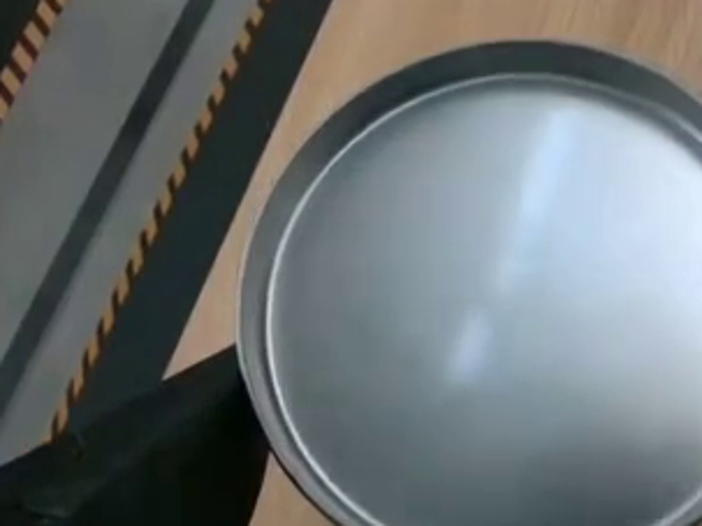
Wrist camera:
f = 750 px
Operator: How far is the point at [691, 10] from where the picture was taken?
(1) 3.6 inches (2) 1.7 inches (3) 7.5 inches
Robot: 3
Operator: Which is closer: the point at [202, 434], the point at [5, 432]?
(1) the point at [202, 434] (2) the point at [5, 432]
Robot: 1
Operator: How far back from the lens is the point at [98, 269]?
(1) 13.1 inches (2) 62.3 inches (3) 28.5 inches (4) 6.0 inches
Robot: 2
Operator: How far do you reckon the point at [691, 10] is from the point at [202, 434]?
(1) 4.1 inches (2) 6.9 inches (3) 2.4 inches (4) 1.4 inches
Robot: 2
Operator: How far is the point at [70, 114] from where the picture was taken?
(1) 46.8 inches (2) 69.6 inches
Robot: 2
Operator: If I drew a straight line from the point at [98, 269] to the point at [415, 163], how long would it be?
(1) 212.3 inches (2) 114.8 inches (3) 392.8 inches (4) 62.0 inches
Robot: 4
